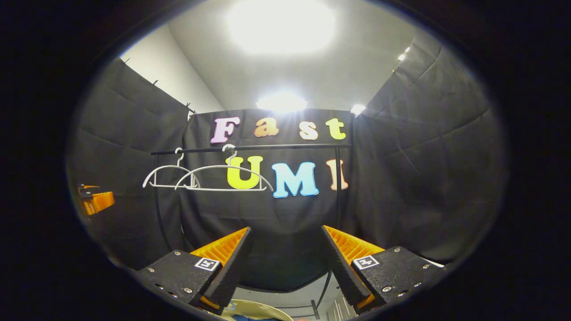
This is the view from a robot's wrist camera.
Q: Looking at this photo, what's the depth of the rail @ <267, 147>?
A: 0.532 m
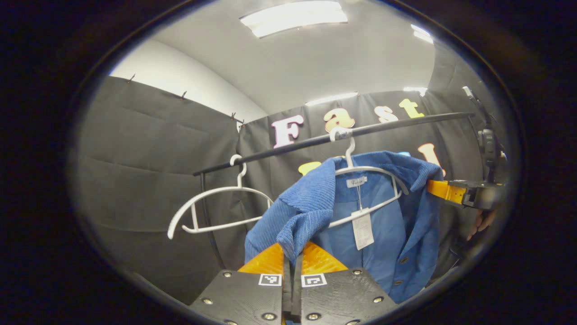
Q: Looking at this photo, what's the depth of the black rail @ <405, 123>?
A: 0.227 m
